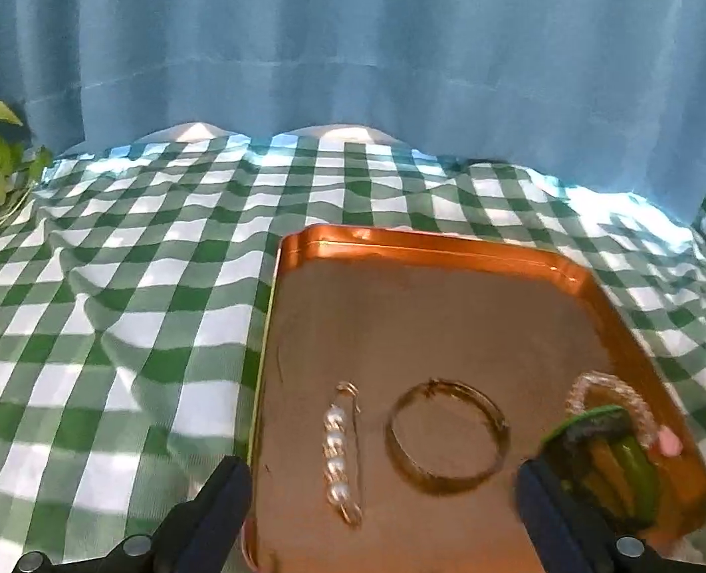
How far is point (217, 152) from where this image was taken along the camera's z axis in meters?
0.470

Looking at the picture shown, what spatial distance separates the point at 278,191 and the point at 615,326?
1.057 ft

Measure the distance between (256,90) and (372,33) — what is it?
0.496ft

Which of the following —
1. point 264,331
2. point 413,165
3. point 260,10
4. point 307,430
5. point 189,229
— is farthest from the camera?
point 413,165

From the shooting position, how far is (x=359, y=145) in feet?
1.706

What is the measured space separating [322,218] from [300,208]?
0.089 feet

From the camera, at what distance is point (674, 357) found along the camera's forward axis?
0.257 metres

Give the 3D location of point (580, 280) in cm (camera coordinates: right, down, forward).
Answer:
(19.3, -1.1, 31.3)

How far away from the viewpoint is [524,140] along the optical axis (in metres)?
0.442

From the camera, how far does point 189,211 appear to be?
34.9 cm

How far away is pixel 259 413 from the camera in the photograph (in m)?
0.186

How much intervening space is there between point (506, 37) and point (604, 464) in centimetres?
41.9

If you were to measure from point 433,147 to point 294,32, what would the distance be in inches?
8.36

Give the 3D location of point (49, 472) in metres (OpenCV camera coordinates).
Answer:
(-0.156, 0.085, 0.148)

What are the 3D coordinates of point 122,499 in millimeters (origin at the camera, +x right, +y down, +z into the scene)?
(-107, 90, 145)

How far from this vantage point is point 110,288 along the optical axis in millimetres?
259

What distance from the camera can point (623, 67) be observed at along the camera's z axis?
0.354 metres

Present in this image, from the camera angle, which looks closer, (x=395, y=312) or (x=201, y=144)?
(x=395, y=312)

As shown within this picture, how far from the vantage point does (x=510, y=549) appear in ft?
0.480

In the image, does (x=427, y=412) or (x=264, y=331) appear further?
(x=264, y=331)

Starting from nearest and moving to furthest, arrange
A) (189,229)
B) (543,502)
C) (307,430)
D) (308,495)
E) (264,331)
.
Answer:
(543,502) < (308,495) < (307,430) < (264,331) < (189,229)

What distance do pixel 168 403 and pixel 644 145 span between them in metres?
0.580

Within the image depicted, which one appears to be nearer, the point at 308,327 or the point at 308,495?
the point at 308,495
